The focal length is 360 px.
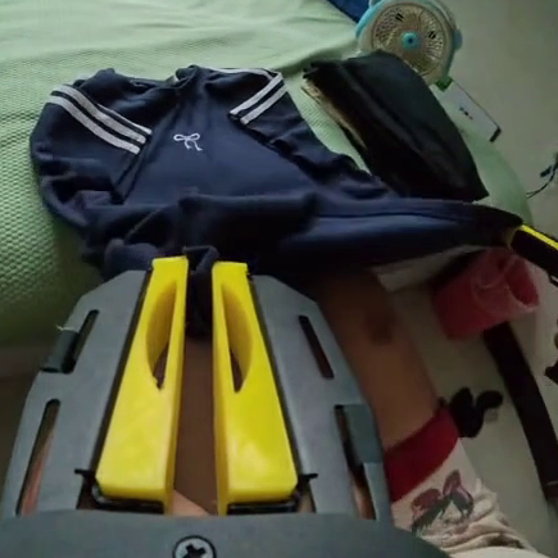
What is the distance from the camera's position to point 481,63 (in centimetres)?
123.6

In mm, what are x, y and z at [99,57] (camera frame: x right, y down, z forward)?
(-301, -401, 513)

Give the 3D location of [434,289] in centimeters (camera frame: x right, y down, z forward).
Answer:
(61.6, 3.9, 137.9)

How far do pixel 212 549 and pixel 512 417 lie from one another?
5.562 feet

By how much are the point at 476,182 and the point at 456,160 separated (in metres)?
0.098

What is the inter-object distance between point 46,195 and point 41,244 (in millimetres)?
59

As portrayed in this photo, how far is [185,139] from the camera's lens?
0.485m

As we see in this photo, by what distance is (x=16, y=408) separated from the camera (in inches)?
23.05

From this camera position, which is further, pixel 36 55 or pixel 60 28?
pixel 60 28

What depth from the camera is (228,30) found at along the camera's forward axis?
772 millimetres

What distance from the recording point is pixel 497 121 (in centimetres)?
126.4

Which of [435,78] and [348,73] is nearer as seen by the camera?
[348,73]

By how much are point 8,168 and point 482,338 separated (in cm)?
170.1

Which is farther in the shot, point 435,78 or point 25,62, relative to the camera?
point 435,78

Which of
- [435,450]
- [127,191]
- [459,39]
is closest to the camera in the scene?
[435,450]

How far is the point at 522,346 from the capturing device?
4.436ft

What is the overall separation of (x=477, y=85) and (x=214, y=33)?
1.144 m

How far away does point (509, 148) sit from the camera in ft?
4.110

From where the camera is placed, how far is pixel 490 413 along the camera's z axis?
4.092 feet

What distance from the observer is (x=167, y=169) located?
1.448 ft

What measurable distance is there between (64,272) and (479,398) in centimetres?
143.1

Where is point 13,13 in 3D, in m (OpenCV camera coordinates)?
(-0.541, -0.594, 0.506)

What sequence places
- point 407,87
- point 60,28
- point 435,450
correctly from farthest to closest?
point 407,87, point 60,28, point 435,450
